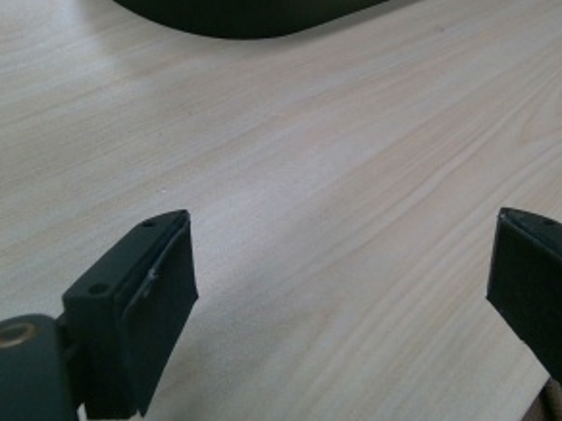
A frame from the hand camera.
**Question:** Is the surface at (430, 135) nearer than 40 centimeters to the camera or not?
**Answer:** yes

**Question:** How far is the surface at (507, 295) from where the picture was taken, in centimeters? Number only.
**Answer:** 9.1

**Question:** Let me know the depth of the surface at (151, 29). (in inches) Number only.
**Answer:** 7.3

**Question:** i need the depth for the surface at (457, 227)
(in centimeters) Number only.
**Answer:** 17.2

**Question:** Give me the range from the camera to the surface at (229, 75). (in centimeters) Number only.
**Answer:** 18.4

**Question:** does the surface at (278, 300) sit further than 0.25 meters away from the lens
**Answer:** no

